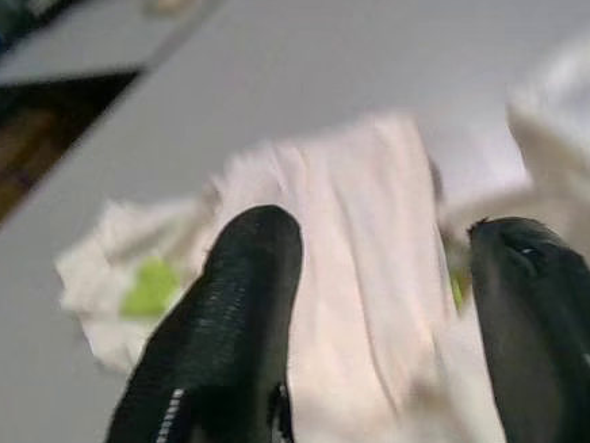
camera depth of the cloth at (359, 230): 32.3cm
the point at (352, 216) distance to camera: 33.2cm
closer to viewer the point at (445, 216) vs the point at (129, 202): the point at (445, 216)
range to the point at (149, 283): 40.8cm
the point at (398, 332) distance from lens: 26.5cm
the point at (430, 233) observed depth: 29.2cm
